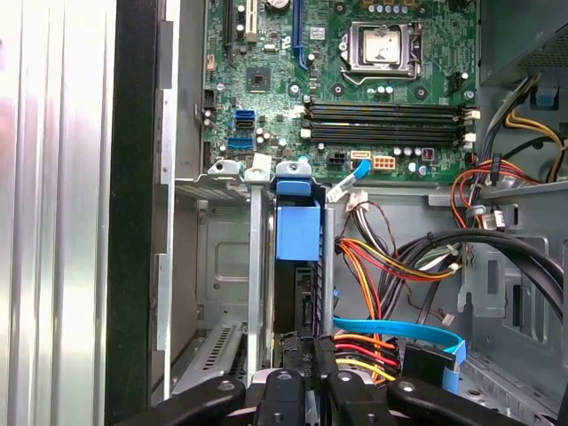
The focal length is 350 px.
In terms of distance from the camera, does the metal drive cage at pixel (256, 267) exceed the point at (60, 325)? nope
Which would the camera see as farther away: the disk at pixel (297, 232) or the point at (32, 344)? the point at (32, 344)
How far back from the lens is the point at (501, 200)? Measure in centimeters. 27.5 cm
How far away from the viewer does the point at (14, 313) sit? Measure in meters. 0.327 m
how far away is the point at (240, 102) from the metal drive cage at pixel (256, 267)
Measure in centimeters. 19.2 cm
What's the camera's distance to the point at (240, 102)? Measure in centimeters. 31.6 cm
